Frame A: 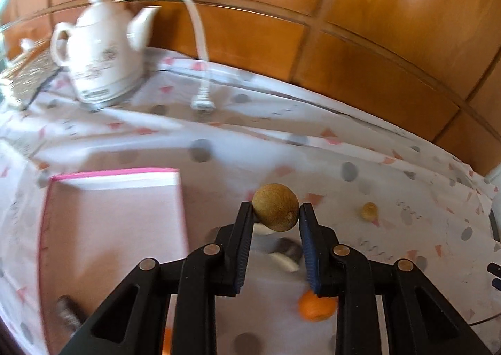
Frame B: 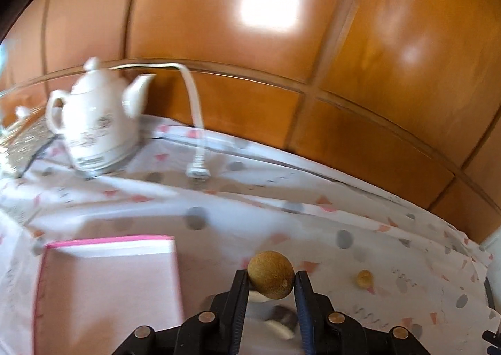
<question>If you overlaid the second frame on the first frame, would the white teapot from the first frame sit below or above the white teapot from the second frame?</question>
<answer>Above.</answer>
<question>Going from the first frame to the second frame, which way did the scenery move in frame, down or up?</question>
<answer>Down.</answer>
